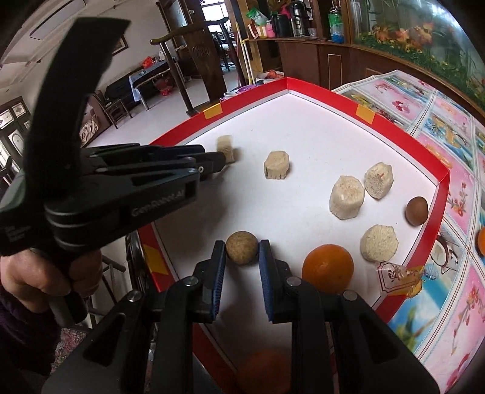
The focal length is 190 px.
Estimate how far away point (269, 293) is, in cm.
7.2
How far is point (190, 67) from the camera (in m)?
3.062
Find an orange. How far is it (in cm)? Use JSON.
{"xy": [327, 268], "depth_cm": 8.7}
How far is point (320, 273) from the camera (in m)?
0.088
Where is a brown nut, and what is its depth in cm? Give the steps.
Location: (241, 245)
Edge pixels: (232, 260), (251, 233)
Span in the image = √((251 − 232)² + (260 − 233)²) = 33 px
Physical span ≈ 2.0 cm
Depth = focal length × physical span / span in the image = 190 × 2.0 / 33 = 11.5 cm
